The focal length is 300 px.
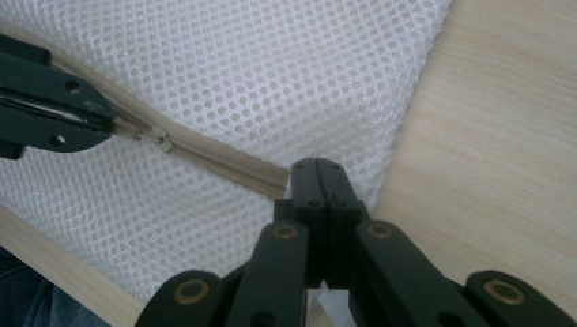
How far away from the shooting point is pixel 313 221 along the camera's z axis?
0.072 metres

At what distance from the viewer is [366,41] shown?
0.104 metres

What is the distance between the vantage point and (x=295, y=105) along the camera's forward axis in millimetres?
107

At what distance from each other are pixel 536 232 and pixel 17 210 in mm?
213

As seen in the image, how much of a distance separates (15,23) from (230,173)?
0.130m

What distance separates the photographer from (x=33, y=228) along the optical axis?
0.139 metres

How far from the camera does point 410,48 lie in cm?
9.9

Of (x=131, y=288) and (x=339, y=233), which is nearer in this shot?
(x=339, y=233)

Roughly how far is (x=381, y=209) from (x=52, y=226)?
0.143 meters

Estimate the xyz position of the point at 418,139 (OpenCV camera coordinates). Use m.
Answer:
(0.046, -0.009, 0.103)

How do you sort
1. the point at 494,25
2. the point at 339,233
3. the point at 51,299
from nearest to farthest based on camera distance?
the point at 339,233 < the point at 494,25 < the point at 51,299

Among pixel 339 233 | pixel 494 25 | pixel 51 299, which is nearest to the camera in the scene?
pixel 339 233

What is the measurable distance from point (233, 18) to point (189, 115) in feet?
0.139

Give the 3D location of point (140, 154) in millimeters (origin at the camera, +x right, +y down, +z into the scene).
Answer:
(-60, -4, 121)

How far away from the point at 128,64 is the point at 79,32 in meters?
0.029

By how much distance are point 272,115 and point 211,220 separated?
0.155ft

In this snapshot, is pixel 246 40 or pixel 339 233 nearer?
pixel 339 233

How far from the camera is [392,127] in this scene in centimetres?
10.2

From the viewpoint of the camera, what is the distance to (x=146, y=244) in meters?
0.120

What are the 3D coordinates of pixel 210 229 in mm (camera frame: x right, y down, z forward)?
(-30, 26, 116)

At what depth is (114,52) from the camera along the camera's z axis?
0.125m

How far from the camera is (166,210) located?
0.392 feet
